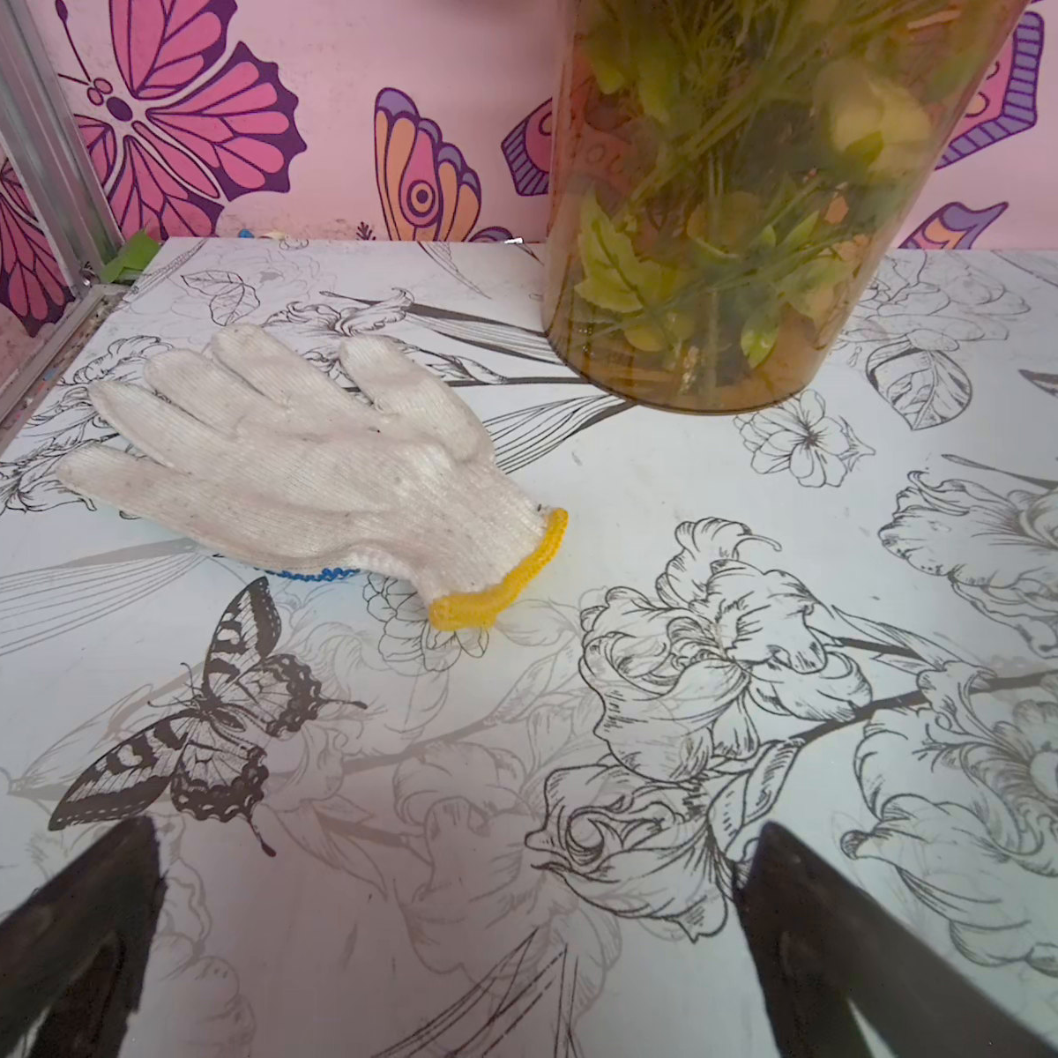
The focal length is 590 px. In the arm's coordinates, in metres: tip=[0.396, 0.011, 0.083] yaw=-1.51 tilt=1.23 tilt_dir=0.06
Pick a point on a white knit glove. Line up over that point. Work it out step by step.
White knit glove: at (313, 474)
Going straight down, the gripper lands at: (460, 951)
Gap right in the image ≈ -0.058 m
Gap up in the image ≈ 0.149 m
Image right, in the arm's axes = (cos(yaw), sin(yaw)) = (cos(-1.51), sin(-1.51)) = (0.061, -0.998)
Image up, in the arm's axes = (-sin(yaw), cos(yaw)) = (0.998, 0.061)
Move = gap right × image right + gap up × image up = -0.058 × (0.061, -0.998) + 0.149 × (0.998, 0.061) = (0.145, 0.067) m
Goal = tip + move = (0.396, 0.011) + (0.145, 0.067) = (0.541, 0.078) m
Length of the move = √(0.145² + 0.067²) = 0.160 m
Lined up to begin with (within 0.02 m)? 0.160 ≥ 0.02, so no
